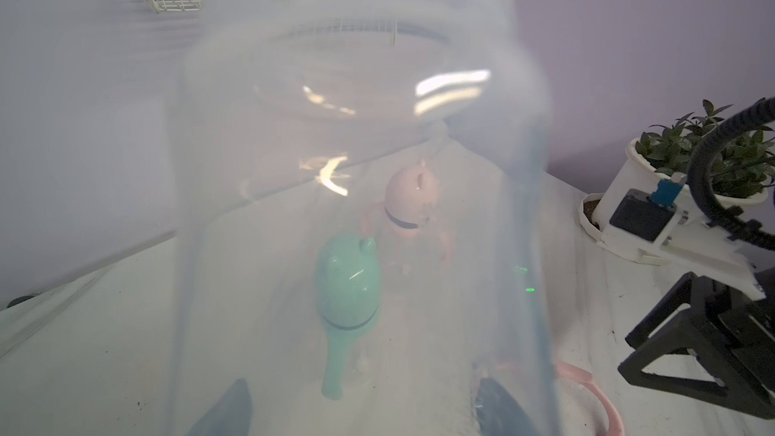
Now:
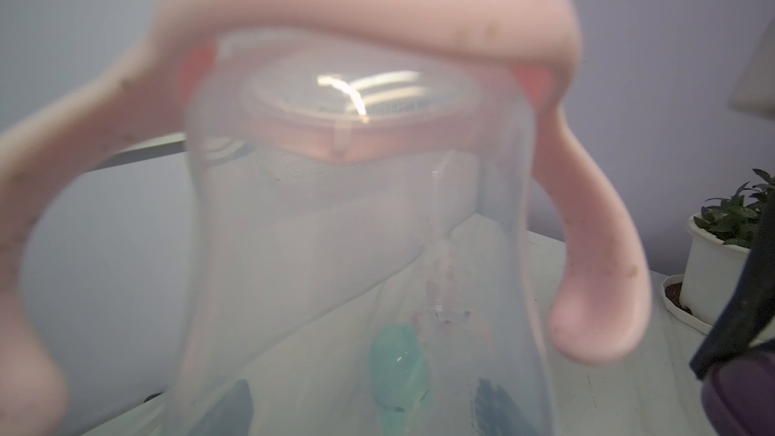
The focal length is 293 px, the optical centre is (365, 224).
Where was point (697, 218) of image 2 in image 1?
[637, 143]
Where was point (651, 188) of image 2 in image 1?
[600, 105]
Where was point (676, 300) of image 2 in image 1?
[589, 216]
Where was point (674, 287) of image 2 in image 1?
[590, 204]
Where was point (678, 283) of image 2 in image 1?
[595, 201]
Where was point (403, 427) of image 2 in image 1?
[346, 345]
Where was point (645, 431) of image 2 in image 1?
[547, 327]
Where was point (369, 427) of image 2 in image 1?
[306, 340]
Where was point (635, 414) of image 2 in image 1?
[542, 313]
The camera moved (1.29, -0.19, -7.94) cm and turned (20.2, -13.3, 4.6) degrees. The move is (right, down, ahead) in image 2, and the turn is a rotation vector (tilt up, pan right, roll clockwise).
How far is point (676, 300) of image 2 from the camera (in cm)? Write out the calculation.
Same point in image 1: (589, 216)
Lens distortion: small
With the camera's turn undone = (589, 216) rotated by (-20.2, 13.3, -4.6) degrees = (742, 308)
Disparity in x = 742 − 676 = 66 px
Pixels from centre = 742 − 365 = 377 px
Depth = (focal length × move right − pixels from centre × move ahead) ÷ disparity = (293 × 1.29 − 377 × (-7.94)) ÷ 66 = (377.97 − (-2993.38)) ÷ 66 = 3371.35 ÷ 66 = 51.1 cm
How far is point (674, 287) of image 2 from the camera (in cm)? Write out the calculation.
Same point in image 1: (590, 204)
Lens distortion: small
With the camera's turn undone = (590, 204) rotated by (-20.2, 13.3, -4.6) degrees = (737, 291)
Disparity in x = 737 − 674 = 63 px
Pixels from centre = 737 − 365 = 372 px
Depth = (focal length × move right − pixels from centre × move ahead) ÷ disparity = (293 × 1.29 − 372 × (-7.94)) ÷ 63 = (377.97 − (-2953.68)) ÷ 63 = 3331.65 ÷ 63 = 52.9 cm
